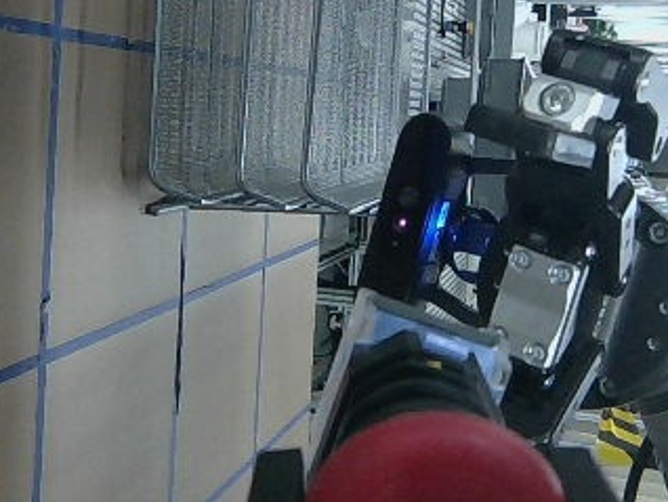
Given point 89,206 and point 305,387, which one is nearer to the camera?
point 89,206

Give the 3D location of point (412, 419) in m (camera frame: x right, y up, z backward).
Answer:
(0.010, -0.022, -0.129)

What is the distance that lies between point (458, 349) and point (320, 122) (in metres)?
0.702

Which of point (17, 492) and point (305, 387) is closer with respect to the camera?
point (17, 492)

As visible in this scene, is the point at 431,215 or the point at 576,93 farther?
the point at 431,215

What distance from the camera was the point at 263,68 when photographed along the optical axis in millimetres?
875

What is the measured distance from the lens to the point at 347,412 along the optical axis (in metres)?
0.151

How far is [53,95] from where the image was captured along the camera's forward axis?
703 mm

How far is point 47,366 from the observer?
740mm

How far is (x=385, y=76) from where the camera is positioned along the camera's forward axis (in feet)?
3.389

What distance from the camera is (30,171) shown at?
2.251ft

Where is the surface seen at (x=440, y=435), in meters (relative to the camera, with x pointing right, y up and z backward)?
(0.013, -0.023, -0.126)

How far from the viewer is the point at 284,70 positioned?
0.881 meters

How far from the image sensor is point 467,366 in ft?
0.538

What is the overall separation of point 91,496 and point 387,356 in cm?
72.1

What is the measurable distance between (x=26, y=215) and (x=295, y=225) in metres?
0.619

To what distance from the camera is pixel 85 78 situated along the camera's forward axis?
742mm

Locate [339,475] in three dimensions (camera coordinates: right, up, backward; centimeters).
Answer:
(0.1, -2.8, -12.8)

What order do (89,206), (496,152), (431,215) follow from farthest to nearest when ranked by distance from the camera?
(89,206) → (496,152) → (431,215)

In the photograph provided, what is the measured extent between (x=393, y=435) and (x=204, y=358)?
3.037 feet

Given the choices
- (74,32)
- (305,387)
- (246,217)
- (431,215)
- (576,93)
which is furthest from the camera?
(305,387)

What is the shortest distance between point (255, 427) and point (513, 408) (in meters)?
0.968
